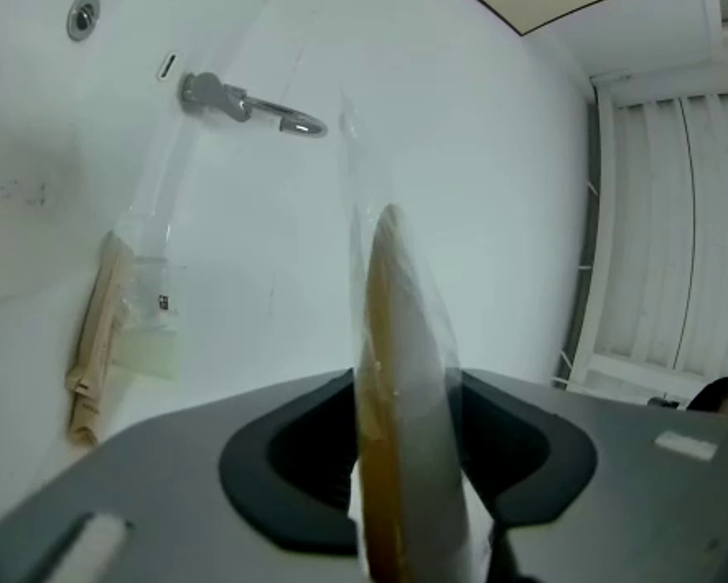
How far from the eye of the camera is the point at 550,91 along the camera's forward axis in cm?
78.2

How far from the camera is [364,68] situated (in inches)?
17.59

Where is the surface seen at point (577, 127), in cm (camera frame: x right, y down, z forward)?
(127.1, -97.4, 95.2)

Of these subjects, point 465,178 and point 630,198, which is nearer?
point 465,178

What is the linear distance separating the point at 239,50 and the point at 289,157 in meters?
0.247

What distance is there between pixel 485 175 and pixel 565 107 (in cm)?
98.9

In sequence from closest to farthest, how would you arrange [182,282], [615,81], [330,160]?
[182,282] → [330,160] → [615,81]

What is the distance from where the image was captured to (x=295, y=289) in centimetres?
51.4

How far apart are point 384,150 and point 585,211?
1.495 m

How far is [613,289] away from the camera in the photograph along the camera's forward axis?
1087 millimetres

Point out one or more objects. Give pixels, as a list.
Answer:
- bagged slipper (407, 379)

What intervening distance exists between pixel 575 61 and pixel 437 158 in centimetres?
152.8

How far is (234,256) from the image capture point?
17.66 inches

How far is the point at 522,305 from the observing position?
0.921 metres

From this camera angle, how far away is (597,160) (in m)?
1.078

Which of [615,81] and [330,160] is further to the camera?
[615,81]

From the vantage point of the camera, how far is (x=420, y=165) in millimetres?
573

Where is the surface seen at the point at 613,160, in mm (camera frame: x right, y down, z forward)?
(1568, -796, 948)
